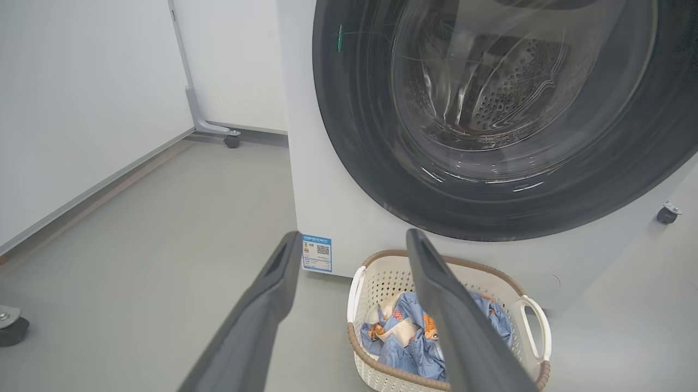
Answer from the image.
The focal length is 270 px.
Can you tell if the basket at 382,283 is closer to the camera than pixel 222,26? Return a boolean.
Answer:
True
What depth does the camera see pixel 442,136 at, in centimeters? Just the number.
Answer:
38.5
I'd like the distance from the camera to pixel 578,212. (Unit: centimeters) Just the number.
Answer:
33.8
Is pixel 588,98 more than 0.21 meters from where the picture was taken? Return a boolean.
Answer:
True
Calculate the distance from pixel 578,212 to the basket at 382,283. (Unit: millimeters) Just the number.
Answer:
320
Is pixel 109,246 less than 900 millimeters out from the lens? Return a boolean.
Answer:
True
